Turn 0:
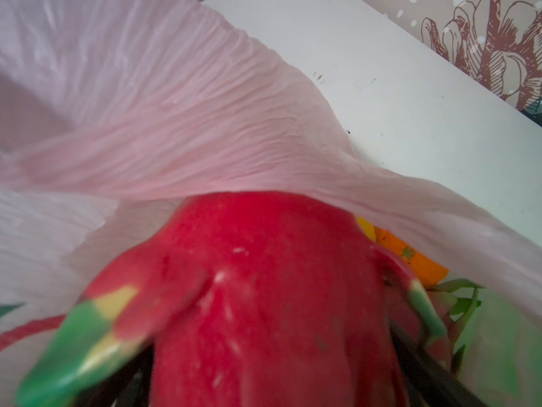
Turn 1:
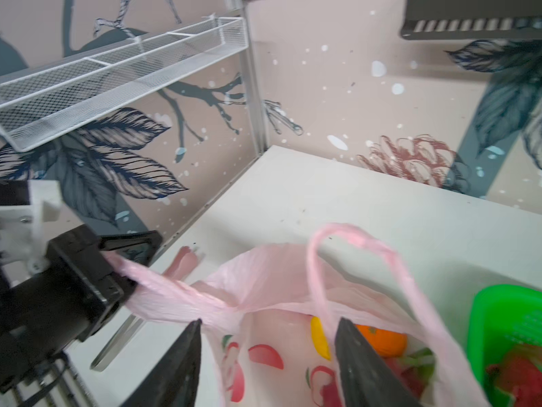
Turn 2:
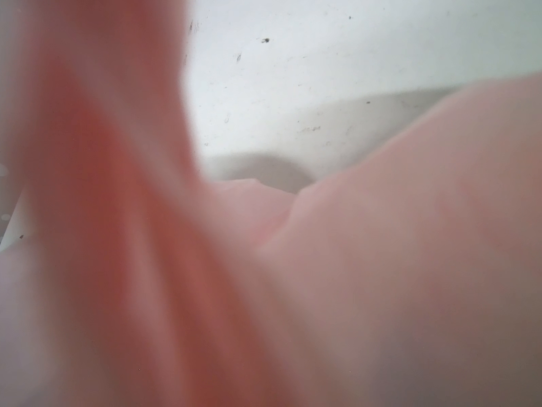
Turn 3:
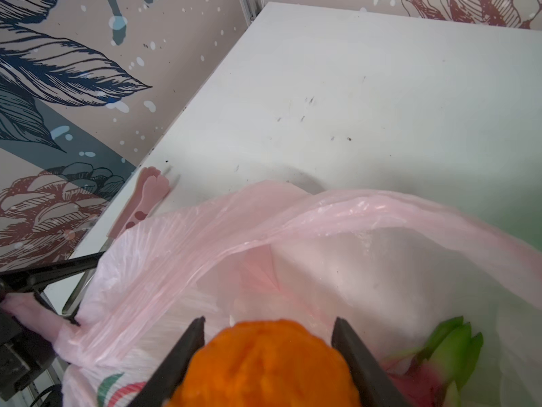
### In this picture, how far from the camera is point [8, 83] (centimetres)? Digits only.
30.9

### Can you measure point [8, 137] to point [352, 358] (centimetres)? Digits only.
50.2

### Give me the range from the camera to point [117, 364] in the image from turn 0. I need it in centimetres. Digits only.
6.0

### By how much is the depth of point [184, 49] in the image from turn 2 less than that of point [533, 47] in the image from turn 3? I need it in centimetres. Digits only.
10.5

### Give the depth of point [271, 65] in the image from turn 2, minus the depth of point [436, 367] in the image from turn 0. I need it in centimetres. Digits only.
9.3

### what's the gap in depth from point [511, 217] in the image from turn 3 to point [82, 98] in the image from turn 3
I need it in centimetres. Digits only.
12.8

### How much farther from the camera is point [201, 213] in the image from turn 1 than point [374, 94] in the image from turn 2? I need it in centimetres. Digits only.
57.2

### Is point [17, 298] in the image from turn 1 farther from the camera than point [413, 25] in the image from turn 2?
yes

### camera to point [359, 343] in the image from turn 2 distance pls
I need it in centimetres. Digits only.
8.4

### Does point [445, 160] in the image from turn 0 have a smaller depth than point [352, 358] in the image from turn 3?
no

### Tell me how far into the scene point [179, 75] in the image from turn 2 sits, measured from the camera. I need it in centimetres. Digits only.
20.6

